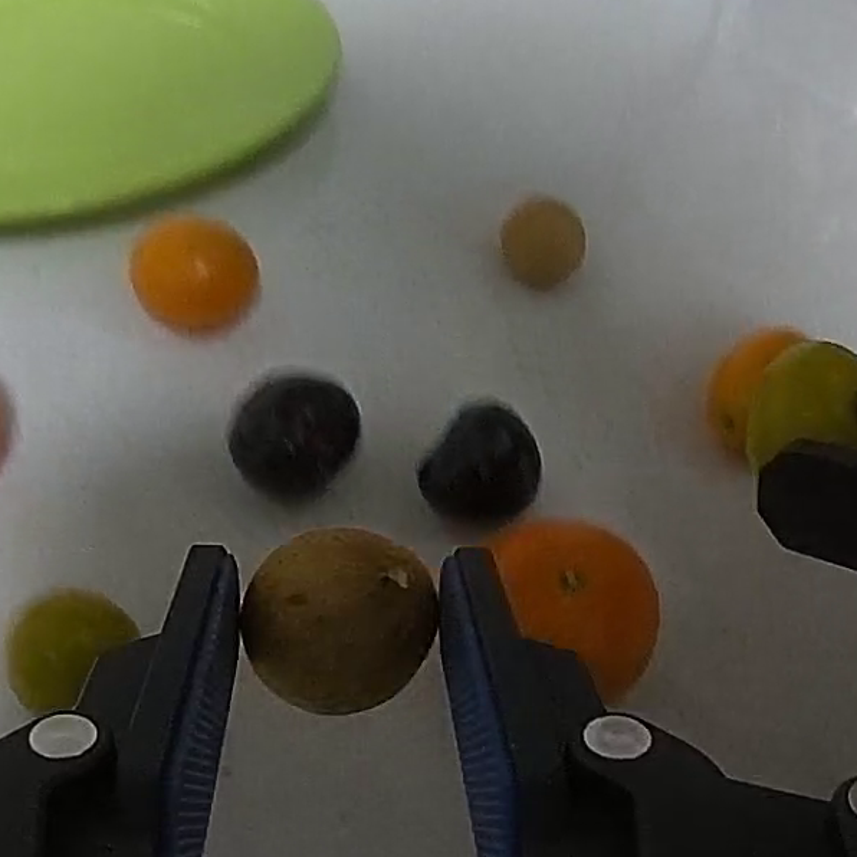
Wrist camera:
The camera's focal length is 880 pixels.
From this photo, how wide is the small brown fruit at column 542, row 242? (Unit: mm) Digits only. 28
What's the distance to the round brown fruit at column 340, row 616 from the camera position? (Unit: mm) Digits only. 109
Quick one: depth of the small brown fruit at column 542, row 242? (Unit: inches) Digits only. 9.9
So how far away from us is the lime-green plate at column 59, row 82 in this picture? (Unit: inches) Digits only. 13.0
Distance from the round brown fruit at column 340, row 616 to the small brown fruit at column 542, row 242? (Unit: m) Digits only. 0.167
